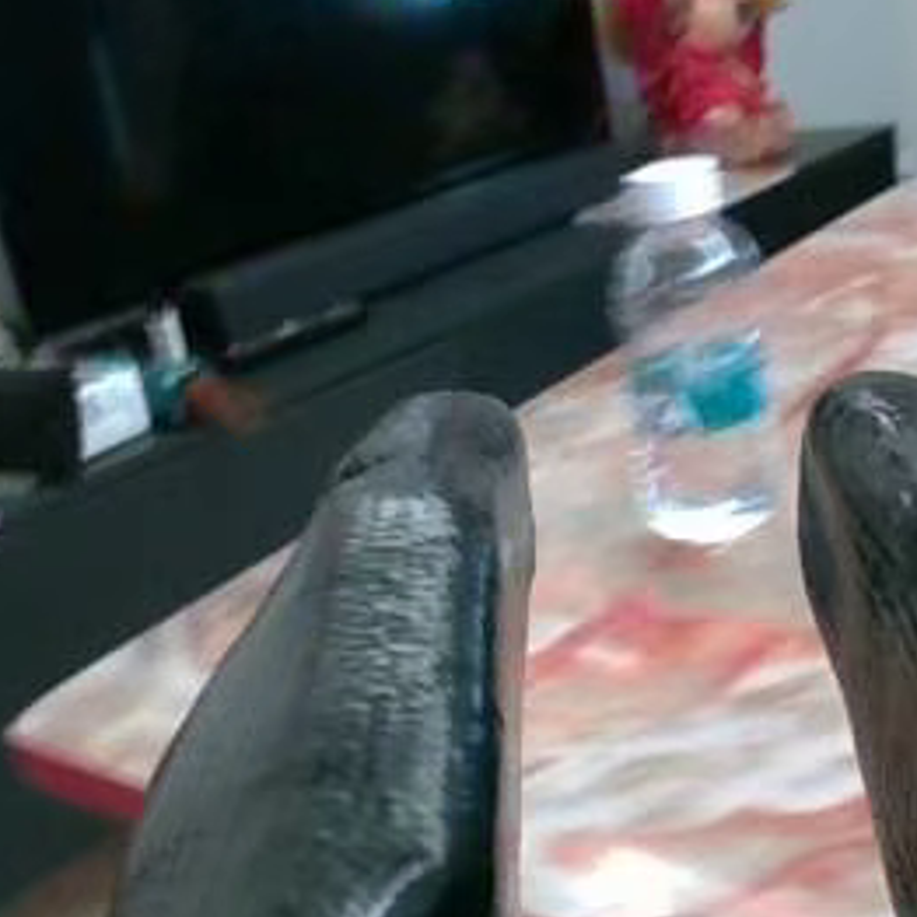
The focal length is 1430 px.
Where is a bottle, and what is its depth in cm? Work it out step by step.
Location: (701, 425)
Opposite edges: (674, 158), (708, 545)
Span in pixels = √((708 − 674)² + (545 − 158)²) = 388 px
Real span ≈ 13.8 cm
Distance = focal length × real span ÷ span in pixels = 1430 × 13.8 ÷ 388 = 50.9 cm
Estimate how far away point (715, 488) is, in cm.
51.8
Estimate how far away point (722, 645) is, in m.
0.453
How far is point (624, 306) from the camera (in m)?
0.503
